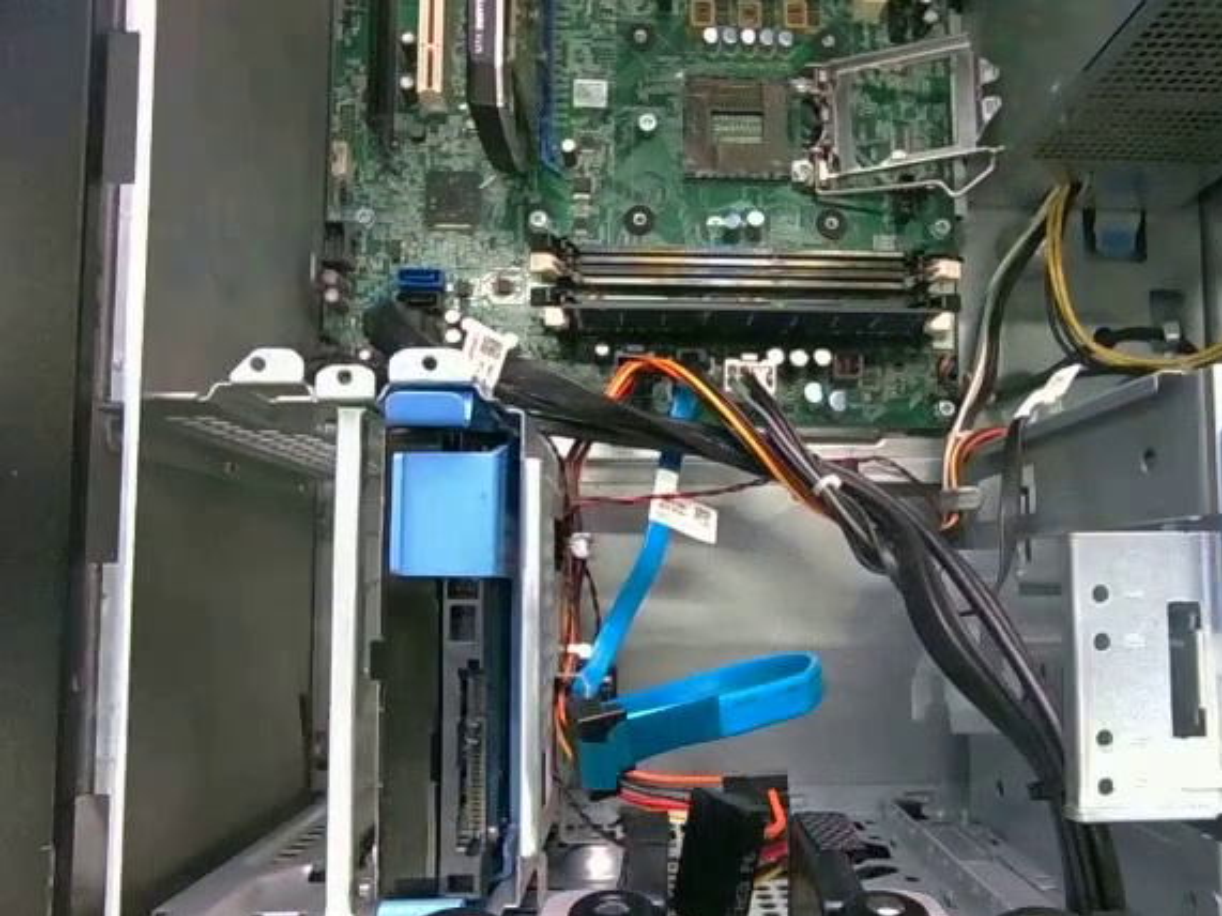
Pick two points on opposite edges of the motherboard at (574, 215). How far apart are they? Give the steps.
Real size ≈ 24.3 cm
Edge pixels: (328, 215), (955, 215)
Size in the image = 955 - 328 = 627 px
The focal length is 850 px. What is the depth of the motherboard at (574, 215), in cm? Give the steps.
Distance = focal length · real size / size in the image = 850 · 24.3 / 627 = 32.9 cm
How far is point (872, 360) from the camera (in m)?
0.327
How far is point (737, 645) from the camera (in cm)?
33.7
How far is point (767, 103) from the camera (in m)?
0.331
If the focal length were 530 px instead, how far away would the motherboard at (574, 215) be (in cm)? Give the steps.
Distance = focal length · real size / size in the image = 530 · 24.3 / 627 = 20.5 cm
